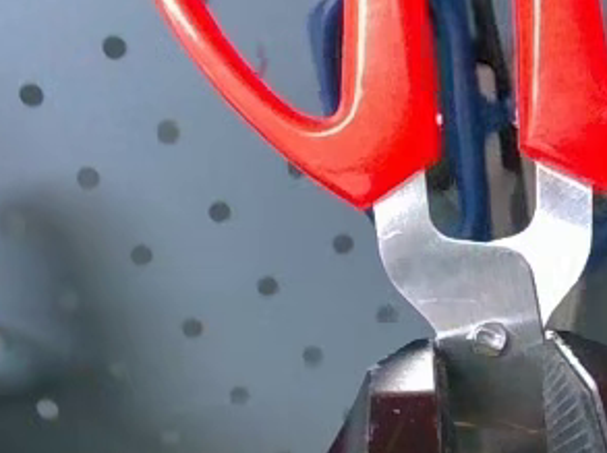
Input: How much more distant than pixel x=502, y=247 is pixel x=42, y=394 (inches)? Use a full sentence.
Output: Relative to the camera, pixel x=42, y=394 is deeper than pixel x=502, y=247 by 6.7 inches.
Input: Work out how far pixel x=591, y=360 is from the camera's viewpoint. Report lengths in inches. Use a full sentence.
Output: Relative to the camera, pixel x=591, y=360 sits at a depth of 3.3 inches.
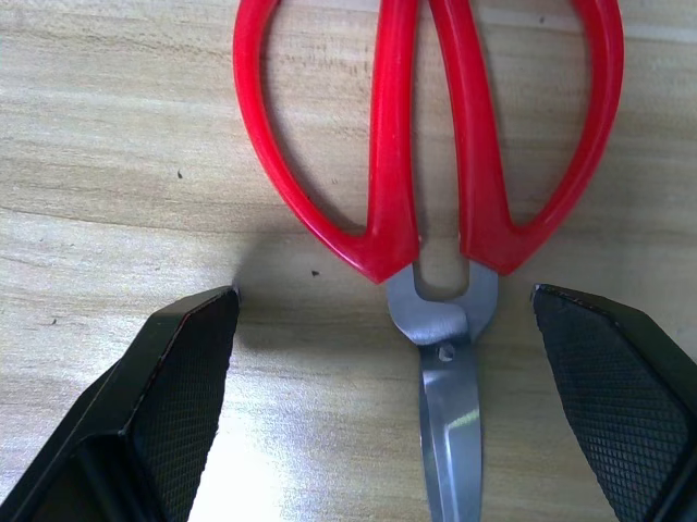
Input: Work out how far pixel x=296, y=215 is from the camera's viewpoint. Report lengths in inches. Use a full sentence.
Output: Relative to the camera, pixel x=296, y=215 sits at a depth of 3.9 inches.
